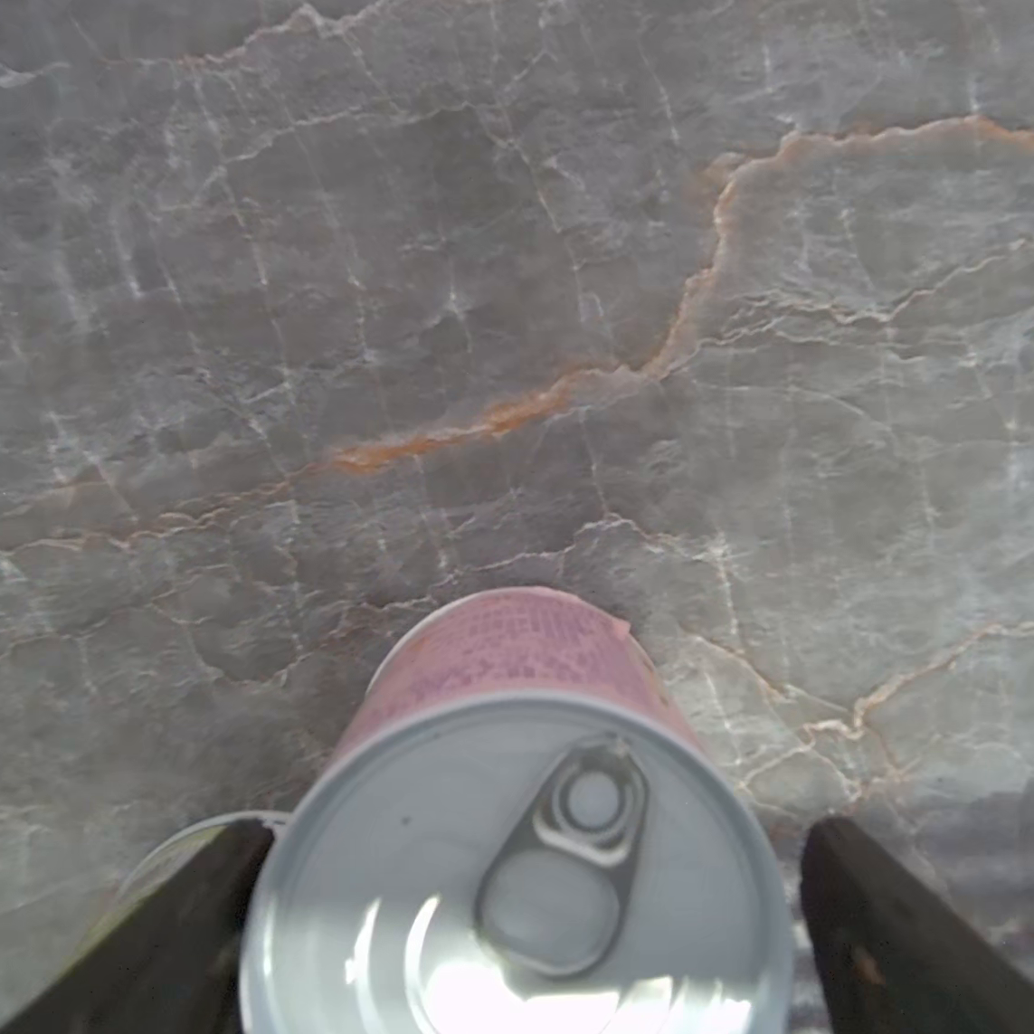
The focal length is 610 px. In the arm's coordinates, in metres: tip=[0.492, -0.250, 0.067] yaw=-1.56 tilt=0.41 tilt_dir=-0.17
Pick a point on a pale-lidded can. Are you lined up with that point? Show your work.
Pale-lidded can: at (520, 888)
Spot straight below the gripper: (531, 850)
Gap right in the image ≈ -0.003 m
Gap up in the image ≈ 0.003 m
Image right, in the arm's axes = (cos(yaw), sin(yaw)) = (cos(-1.56), sin(-1.56)) = (0.011, -1.000)
Image up, in the arm's axes = (-sin(yaw), cos(yaw)) = (1.000, 0.011)
Move = gap right · image right + gap up · image up = -0.003 · (0.011, -1.000) + 0.003 · (1.000, 0.011) = (0.003, 0.003) m
New position = tip + move = (0.492, -0.250) + (0.003, 0.003) = (0.495, -0.247) m
Distance to move = √(0.003² + 0.003²) = 0.004 m
Lined up (within 0.02 m)? 0.004 < 0.02, so yes
